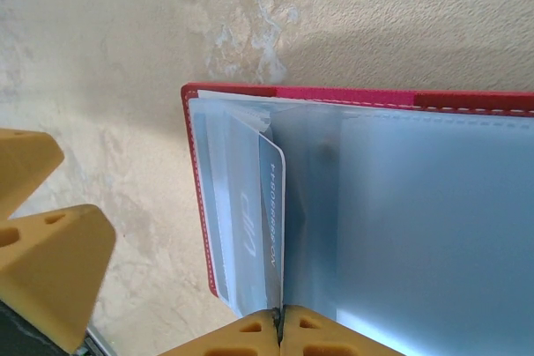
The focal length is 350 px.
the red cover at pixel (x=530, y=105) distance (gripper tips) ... 0.077m
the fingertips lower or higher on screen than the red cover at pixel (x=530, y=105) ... lower
